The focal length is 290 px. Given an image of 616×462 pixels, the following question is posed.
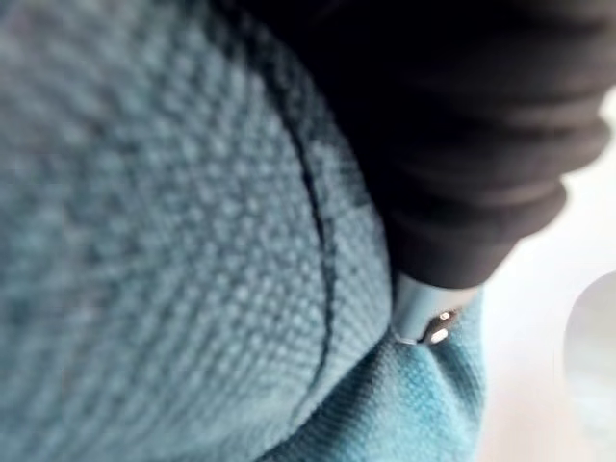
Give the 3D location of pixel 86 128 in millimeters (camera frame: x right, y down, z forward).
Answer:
(-34, -16, 43)

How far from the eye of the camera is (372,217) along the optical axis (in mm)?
68

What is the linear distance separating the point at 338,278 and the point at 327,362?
2.1 centimetres

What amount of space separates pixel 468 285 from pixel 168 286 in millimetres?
66

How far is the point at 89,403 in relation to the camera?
1.77 inches

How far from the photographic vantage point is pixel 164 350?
0.05 metres

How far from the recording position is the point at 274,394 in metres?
0.06

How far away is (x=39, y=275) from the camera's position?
1.60 inches

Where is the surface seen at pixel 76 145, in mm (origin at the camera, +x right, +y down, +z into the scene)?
(-35, -14, 43)

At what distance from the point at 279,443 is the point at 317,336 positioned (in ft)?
0.11

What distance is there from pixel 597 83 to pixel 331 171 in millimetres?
45

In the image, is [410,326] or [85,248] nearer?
[85,248]

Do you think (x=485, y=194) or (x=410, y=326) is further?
(x=410, y=326)

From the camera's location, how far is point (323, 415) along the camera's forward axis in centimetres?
7.7

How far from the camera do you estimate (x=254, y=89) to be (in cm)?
5.3

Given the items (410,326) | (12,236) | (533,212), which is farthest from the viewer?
(410,326)

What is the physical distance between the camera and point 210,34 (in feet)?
0.16

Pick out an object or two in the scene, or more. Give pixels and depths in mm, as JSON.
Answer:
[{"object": "blue weave", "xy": [144, 242], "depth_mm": 47}]
